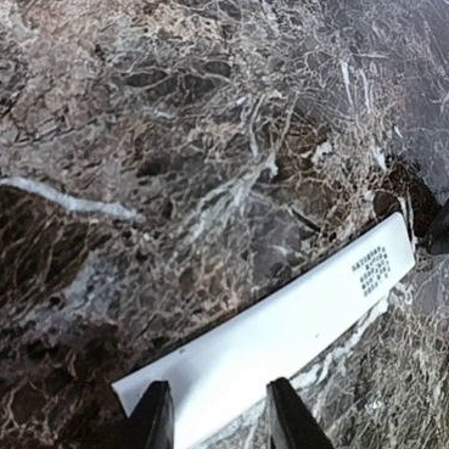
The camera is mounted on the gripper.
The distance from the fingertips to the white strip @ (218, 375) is 0.02 metres.
